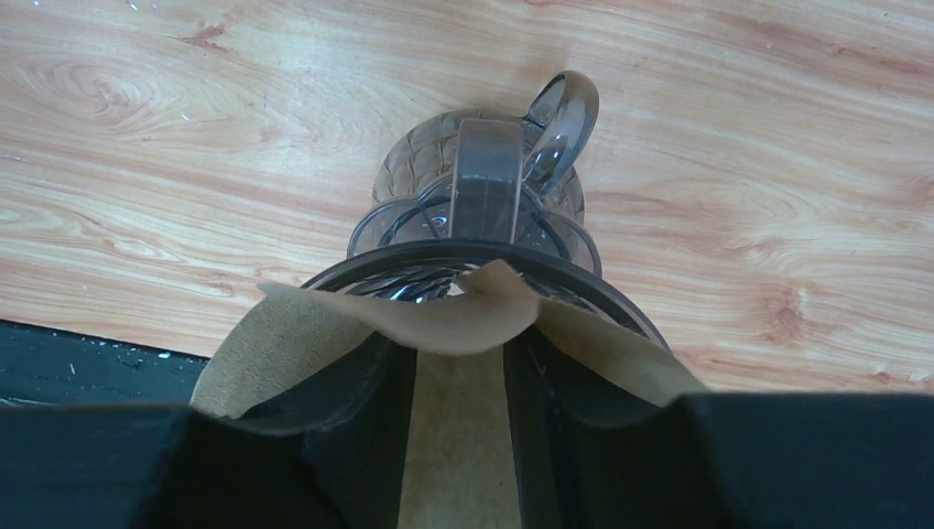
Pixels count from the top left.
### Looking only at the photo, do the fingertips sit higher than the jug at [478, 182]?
No.

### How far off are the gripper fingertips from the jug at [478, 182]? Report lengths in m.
Roughly 0.066 metres.

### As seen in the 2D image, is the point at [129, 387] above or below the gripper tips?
Below.

